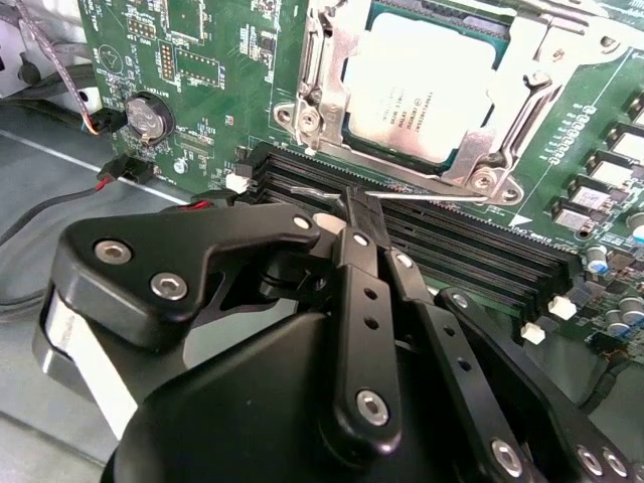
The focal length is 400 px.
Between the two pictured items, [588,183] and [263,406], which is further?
[588,183]

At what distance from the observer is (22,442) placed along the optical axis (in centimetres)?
12.6

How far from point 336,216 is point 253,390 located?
0.294 feet

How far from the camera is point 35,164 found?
214 mm

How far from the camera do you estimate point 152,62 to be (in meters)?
0.169

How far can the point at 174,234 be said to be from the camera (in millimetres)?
85

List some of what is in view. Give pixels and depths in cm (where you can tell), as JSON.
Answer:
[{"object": "cover", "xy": [322, 92], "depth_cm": 14.3}, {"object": "chip", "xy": [423, 86], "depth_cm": 12.9}, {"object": "thin silvery wire lever", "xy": [403, 194]}, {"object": "socket", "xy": [483, 180], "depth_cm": 14.6}, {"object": "round coin battery", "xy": [146, 114], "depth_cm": 18.0}]

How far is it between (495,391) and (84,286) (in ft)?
0.310

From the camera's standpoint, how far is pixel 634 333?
0.173 metres

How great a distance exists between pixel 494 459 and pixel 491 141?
0.103m

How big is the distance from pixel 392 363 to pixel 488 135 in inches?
3.66

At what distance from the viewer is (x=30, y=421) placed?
0.131 metres

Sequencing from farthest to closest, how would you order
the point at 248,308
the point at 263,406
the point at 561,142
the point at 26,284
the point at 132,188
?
the point at 132,188 > the point at 26,284 > the point at 561,142 > the point at 248,308 > the point at 263,406

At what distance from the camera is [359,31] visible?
4.95 inches

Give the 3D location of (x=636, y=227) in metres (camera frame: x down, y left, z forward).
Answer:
(-0.004, -0.109, 0.136)

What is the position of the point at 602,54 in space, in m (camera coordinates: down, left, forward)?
(-0.053, -0.080, 0.113)

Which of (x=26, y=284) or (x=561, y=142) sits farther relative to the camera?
(x=26, y=284)

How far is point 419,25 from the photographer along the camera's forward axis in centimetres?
11.9
